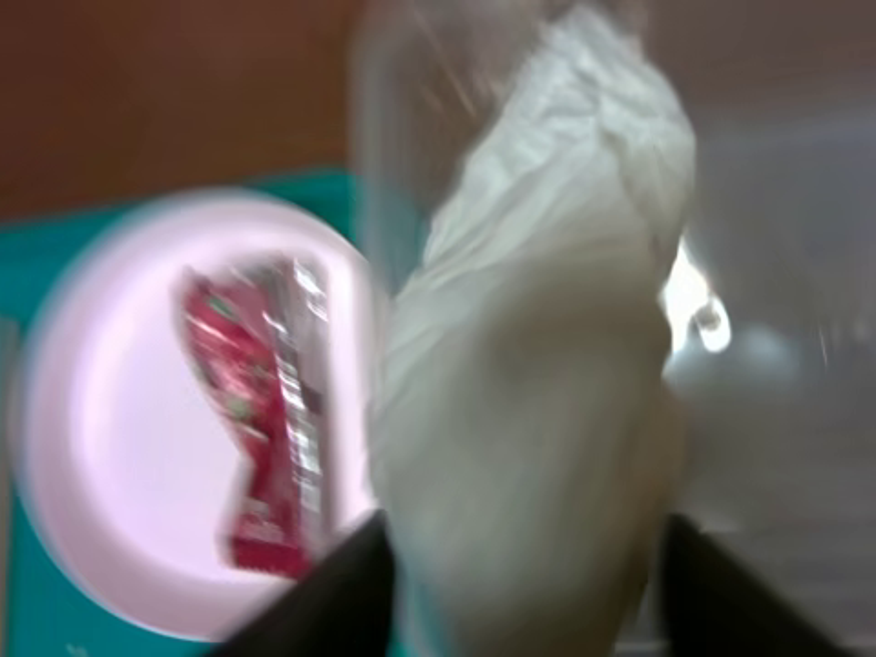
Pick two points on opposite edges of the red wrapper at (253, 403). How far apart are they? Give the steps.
Physical span: about 12.9 cm
Edge pixels: (253, 267), (253, 568)
Span in the image = 568 - 267 = 301 px
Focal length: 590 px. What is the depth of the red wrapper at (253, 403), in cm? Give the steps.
Depth = focal length * physical span / span in the image = 590 * 12.9 / 301 = 25.3 cm
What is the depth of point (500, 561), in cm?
8.6
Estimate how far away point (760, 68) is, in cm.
22.9
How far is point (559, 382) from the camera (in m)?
0.094
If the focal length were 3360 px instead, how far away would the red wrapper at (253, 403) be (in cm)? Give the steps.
Depth = focal length * physical span / span in the image = 3360 * 12.9 / 301 = 144.0 cm
